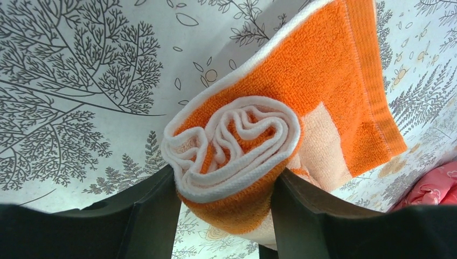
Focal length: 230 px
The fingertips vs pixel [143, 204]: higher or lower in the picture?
Higher.
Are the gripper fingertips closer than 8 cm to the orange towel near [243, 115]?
Yes.
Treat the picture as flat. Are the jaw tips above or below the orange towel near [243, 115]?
Below.
